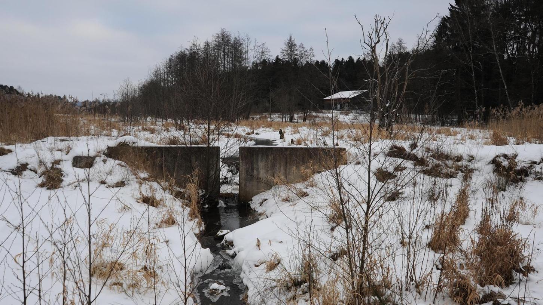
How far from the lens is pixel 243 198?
7.87 meters

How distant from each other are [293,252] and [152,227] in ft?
8.31

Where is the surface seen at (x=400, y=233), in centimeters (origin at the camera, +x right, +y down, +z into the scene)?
(177, 111, 400)

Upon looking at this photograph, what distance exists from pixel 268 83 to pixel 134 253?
38619 mm

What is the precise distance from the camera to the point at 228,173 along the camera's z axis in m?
9.54

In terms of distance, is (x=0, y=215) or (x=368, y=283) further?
(x=0, y=215)

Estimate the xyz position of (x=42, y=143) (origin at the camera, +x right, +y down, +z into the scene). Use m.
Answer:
(-5.56, -0.21, 7.11)

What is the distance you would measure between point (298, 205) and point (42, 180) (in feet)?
16.8

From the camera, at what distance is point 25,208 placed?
14.8ft

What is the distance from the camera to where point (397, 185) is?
8.73 feet

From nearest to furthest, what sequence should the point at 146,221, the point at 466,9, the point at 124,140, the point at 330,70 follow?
the point at 330,70
the point at 146,221
the point at 124,140
the point at 466,9

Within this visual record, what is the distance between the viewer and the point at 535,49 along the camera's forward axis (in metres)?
17.6

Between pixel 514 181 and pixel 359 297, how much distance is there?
15.2ft

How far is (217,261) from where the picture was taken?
184 inches

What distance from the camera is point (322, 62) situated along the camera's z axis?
1673 inches

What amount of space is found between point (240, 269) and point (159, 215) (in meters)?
2.03

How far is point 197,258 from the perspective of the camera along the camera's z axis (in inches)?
163

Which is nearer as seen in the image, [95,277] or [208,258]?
[95,277]

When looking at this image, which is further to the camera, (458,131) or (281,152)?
(458,131)

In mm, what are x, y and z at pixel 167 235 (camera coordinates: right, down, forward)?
(-1714, 1365, 4812)

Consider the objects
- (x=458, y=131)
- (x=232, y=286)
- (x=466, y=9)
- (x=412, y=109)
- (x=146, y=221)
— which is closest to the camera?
(x=412, y=109)

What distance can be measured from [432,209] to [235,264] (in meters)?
3.32

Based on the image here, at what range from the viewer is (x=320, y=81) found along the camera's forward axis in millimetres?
29031
